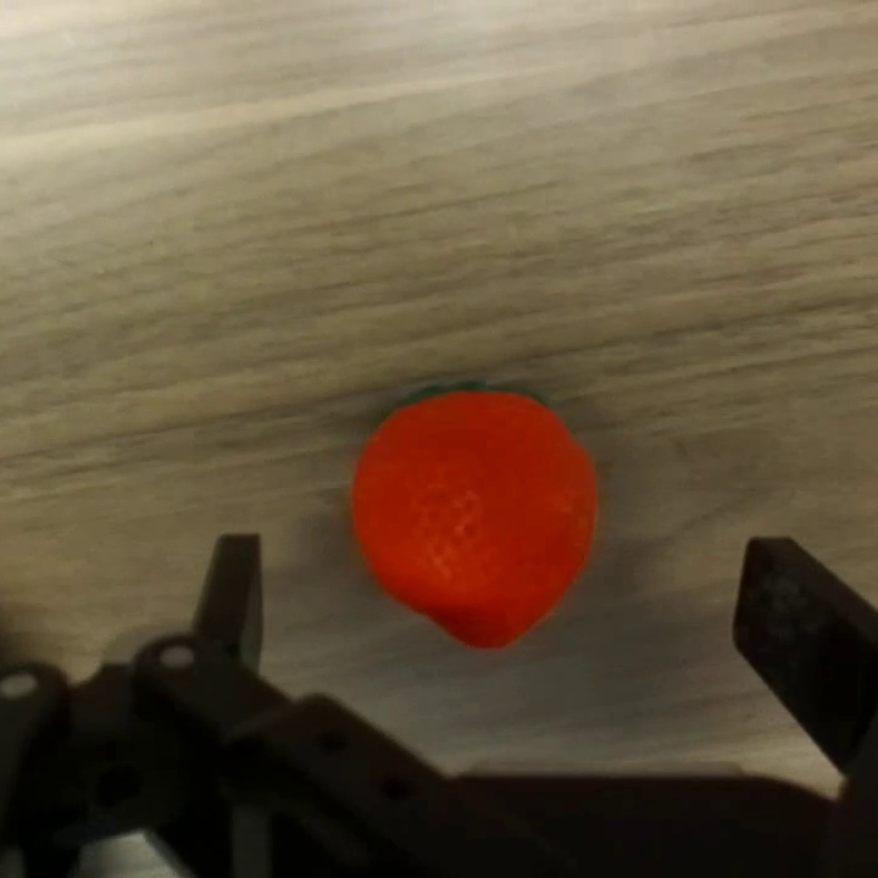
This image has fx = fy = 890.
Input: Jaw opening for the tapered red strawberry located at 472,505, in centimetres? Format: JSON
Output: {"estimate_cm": 4.4}
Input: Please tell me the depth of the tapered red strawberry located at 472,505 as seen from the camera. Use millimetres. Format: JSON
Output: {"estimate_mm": 152}
